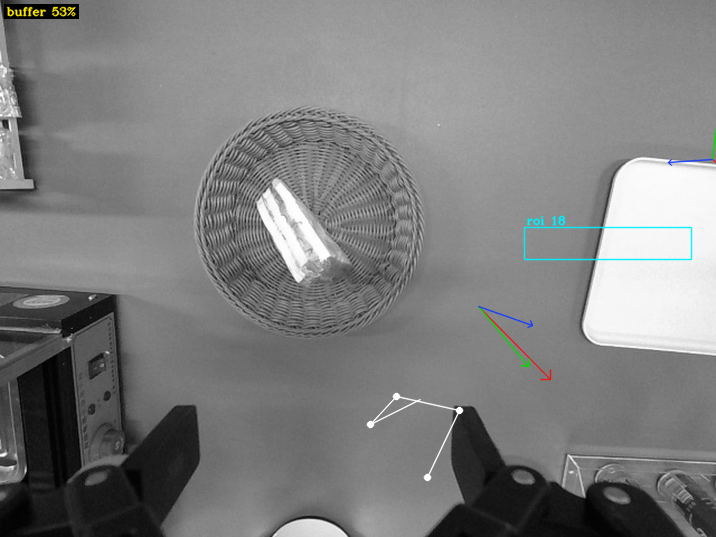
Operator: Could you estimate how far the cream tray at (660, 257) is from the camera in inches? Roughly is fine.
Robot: 24 in
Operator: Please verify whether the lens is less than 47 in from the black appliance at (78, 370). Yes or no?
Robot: yes
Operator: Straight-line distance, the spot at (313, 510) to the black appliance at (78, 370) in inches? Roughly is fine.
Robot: 16 in
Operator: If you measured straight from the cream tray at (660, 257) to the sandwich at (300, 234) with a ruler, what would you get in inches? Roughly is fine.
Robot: 20 in
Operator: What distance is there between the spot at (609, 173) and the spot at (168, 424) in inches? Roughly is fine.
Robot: 25 in
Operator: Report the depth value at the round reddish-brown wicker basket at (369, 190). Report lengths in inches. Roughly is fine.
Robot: 23 in
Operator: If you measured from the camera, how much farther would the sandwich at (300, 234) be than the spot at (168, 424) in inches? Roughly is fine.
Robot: 15 in
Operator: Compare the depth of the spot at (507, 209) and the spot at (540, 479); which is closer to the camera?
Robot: the spot at (540, 479)
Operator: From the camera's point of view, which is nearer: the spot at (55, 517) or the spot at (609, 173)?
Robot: the spot at (55, 517)
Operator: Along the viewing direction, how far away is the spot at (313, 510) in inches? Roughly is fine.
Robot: 28 in
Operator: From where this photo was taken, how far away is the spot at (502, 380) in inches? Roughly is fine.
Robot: 26 in
